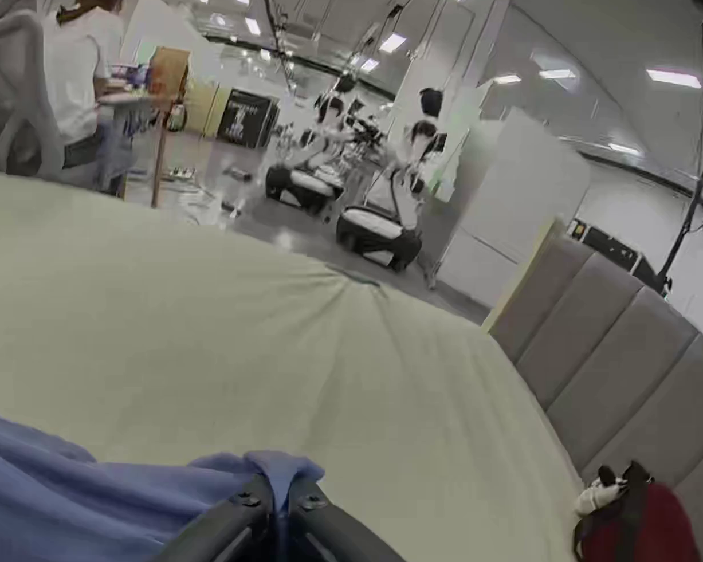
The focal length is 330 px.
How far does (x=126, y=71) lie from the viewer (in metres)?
1.17

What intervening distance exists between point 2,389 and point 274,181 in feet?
10.64

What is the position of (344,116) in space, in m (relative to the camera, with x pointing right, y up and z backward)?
(-0.015, 1.606, -2.978)

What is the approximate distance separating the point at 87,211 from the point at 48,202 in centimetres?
11.1

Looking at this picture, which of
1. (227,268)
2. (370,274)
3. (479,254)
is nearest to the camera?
(227,268)

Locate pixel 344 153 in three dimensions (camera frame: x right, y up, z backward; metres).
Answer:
(-0.035, 1.387, -3.434)

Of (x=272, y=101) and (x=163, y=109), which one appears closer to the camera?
(x=163, y=109)

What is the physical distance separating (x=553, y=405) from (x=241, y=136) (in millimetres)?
6873

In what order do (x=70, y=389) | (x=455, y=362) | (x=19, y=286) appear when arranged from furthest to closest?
(x=455, y=362)
(x=19, y=286)
(x=70, y=389)

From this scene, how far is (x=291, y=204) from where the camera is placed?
130.80 inches

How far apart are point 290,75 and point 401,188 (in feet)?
16.89

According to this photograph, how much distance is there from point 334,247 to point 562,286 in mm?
2089

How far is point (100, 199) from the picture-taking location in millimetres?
589

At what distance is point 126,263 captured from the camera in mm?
417

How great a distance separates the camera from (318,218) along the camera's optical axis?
10.940ft

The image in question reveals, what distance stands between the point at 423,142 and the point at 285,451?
248.1 centimetres

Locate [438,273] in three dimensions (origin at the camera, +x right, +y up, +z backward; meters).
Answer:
(0.763, 0.078, -2.830)

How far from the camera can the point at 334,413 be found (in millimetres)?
344

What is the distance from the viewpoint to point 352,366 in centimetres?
44.3

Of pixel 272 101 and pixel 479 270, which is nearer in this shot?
pixel 479 270

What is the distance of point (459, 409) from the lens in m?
0.47

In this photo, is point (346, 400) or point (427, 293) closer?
point (346, 400)

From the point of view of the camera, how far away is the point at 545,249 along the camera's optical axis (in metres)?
0.78
